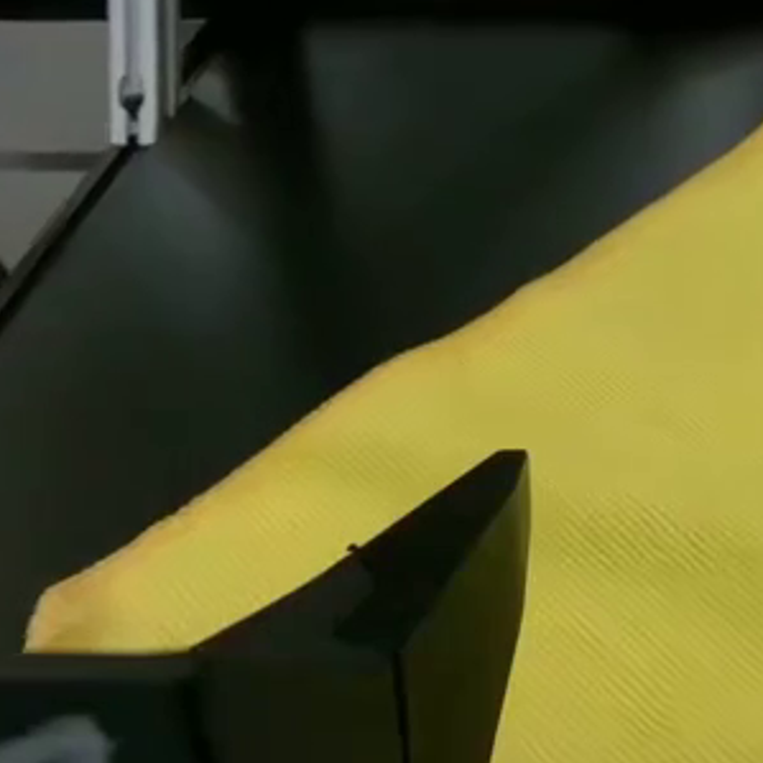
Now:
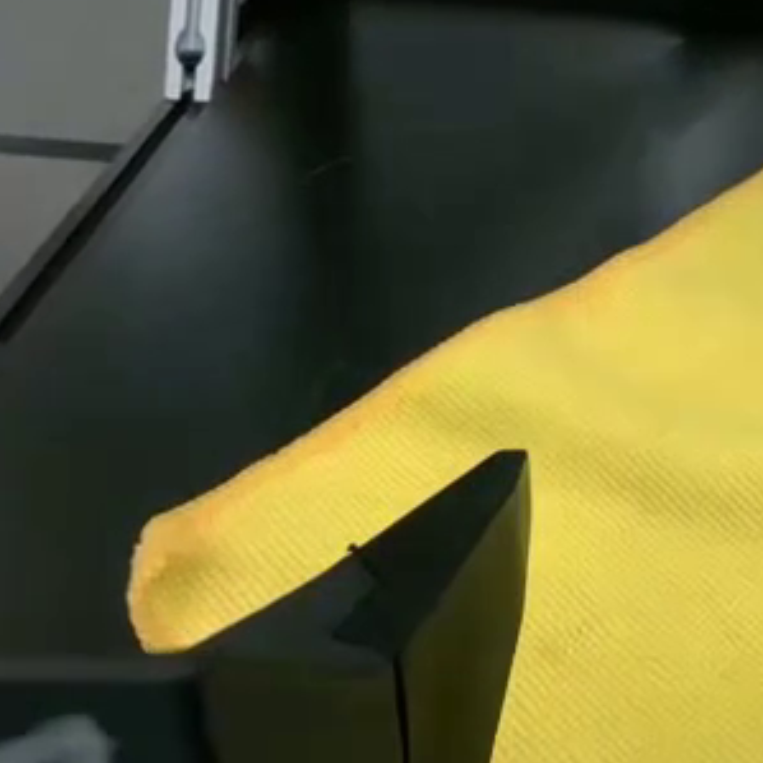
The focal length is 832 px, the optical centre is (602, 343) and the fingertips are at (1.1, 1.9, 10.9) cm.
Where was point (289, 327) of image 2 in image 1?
[207, 379]
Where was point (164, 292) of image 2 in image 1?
[96, 348]
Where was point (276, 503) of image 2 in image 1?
[172, 568]
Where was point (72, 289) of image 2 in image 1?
[10, 351]
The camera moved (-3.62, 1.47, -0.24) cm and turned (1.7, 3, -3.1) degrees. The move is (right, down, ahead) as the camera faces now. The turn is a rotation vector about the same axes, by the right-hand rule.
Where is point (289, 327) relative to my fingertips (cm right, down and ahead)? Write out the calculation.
Same point in image 1: (207, 379)
Lens distortion: small
With the camera's turn undone = (207, 379) rotated by (-1.7, -3, 3.1) degrees = (150, 382)
Disparity in x = 150 - 289 = -139 px
Pixels from centre = 150 - 602 = -452 px
Depth = (focal length × move right - pixels from centre × move ahead) / disparity = (832 × (-3.62) - (-452) × (-0.24)) / (-139) = (-3011.84 - 108.48) / (-139) = -3120.32 / (-139) = 22.4 cm
Right of the camera = (x - centre x) × depth / focal length = (289 - 602) × 22.4 / 832 = -8.4 cm
Down from the camera = (y - centre y) × depth / focal length = (327 - 343) × 22.4 / 832 = -0.4 cm
Offset = (right, down, depth) - fingertips = (-8.4, -0.4, 22.4) - (1.1, 1.9, 10.9) = (-9.5, -2.3, 11.5) cm
Between the fingers? no
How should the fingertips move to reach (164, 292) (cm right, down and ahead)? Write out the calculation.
Same point in image 1: (96, 348)
Lens distortion: small
With the camera's turn undone = (96, 348) rotated by (-1.7, -3, 3.1) degrees = (34, 344)
Disparity in x = 34 - 164 = -130 px
Pixels from centre = 34 - 602 = -568 px
Depth = (focal length × move right - pixels from centre × move ahead) / disparity = (832 × (-3.62) - (-568) × (-0.24)) / (-130) = (-3011.84 - 136.32) / (-130) = -3148.16 / (-130) = 24.2 cm
Right of the camera = (x - centre x) × depth / focal length = (164 - 602) × 24.2 / 832 = -12.7 cm
Down from the camera = (y - centre y) × depth / focal length = (292 - 343) × 24.2 / 832 = -1.5 cm
Offset = (right, down, depth) - fingertips = (-12.7, -1.5, 24.2) - (1.1, 1.9, 10.9) = (-13.8, -3.4, 13.3) cm
Between the fingers? no
